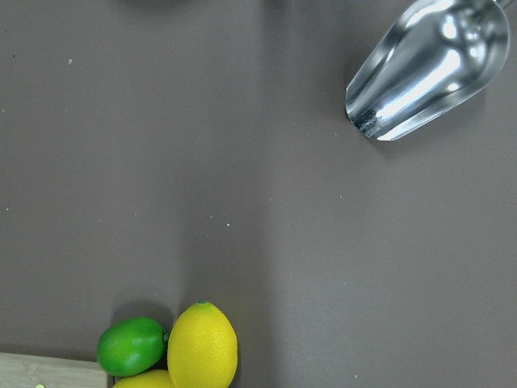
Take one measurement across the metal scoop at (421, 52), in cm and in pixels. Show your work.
Real size ~ 9.5 cm
Endpoints: (393, 24), (468, 98)
Apparent size = sqrt((468 - 393)**2 + (98 - 24)**2) = 105 px
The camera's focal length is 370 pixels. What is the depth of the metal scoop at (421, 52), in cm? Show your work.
Depth = focal length * real size / apparent size = 370 * 9.5 / 105 = 33.5 cm
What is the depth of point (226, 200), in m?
0.391
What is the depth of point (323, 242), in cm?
38.1
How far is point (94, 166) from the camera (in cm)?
40.6
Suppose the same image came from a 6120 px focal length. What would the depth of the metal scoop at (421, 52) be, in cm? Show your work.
Depth = focal length * real size / apparent size = 6120 * 9.5 / 105 = 553.7 cm
